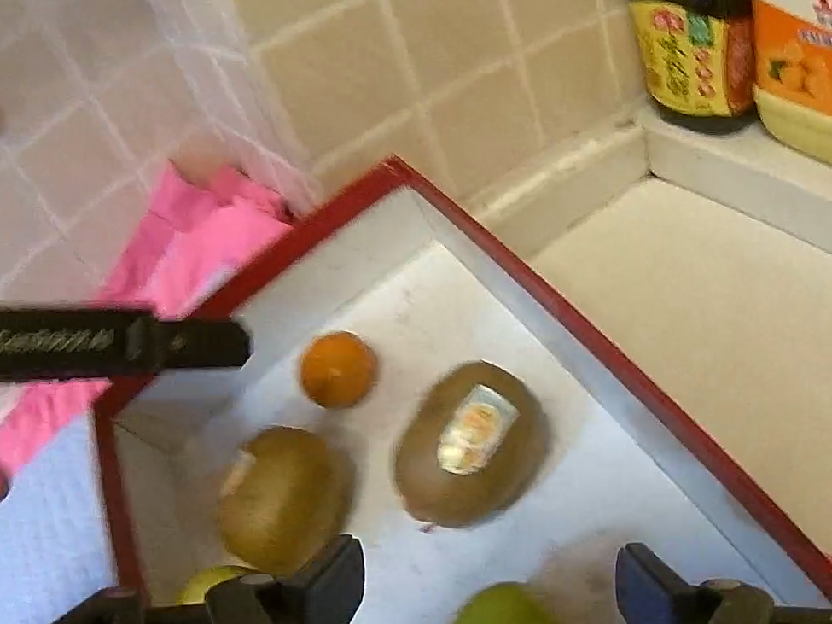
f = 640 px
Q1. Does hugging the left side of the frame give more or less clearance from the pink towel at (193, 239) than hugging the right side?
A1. less

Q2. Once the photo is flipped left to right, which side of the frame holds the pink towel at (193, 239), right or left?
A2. right

